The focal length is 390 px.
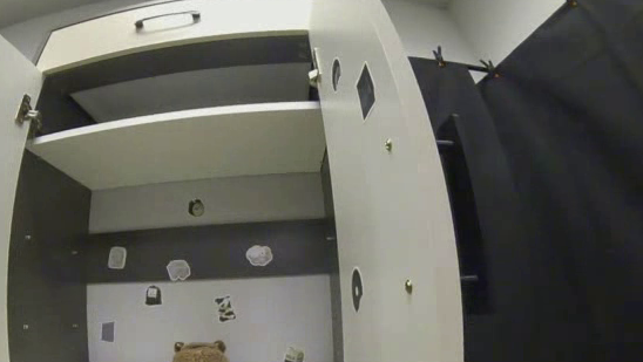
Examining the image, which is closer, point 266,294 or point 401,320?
point 401,320

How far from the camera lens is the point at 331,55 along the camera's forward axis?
437mm

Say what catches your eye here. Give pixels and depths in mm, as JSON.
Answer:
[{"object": "shoe cabinet", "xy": [190, 129], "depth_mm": 611}]

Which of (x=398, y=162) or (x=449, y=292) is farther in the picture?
(x=398, y=162)

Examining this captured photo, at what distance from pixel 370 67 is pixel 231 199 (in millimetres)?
593

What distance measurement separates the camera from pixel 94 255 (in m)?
0.72

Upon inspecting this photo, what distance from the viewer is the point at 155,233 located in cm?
76.0

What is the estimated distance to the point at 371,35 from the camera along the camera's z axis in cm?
27.9

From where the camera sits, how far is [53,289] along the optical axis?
53.8cm

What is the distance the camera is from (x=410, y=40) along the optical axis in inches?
92.12

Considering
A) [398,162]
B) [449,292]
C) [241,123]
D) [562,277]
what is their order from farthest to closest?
1. [562,277]
2. [241,123]
3. [398,162]
4. [449,292]

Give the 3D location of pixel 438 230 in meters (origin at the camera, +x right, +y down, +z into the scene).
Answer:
(0.065, 0.028, 0.201)

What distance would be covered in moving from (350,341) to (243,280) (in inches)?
16.12

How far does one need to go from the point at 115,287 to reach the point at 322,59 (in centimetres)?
66.2

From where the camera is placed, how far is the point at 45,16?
78.11 inches

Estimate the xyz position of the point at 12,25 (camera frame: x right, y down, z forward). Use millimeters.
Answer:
(-2115, -1554, 1887)

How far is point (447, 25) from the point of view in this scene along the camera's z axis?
2.51 meters

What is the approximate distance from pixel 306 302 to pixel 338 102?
49.7cm
